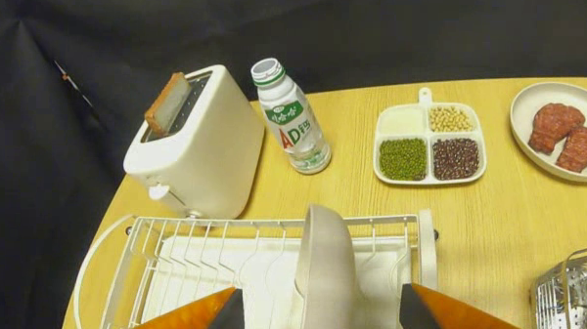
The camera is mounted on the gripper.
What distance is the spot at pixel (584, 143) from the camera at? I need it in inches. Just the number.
12.1
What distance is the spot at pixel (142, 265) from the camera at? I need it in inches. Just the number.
17.7
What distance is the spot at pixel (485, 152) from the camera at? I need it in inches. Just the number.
14.5
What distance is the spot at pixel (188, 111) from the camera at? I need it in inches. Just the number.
15.8
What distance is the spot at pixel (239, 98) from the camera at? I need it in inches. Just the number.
18.5
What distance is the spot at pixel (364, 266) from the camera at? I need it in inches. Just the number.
13.2
